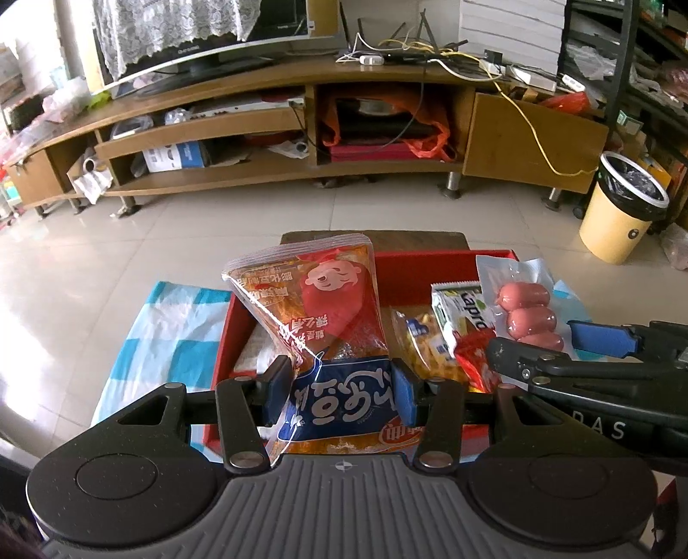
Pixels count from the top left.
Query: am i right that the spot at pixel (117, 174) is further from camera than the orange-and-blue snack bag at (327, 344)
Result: yes
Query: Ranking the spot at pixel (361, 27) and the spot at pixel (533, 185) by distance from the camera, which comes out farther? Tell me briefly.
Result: Probably the spot at pixel (533, 185).
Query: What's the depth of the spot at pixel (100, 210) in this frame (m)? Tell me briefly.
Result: Somewhere near 1.012 m.
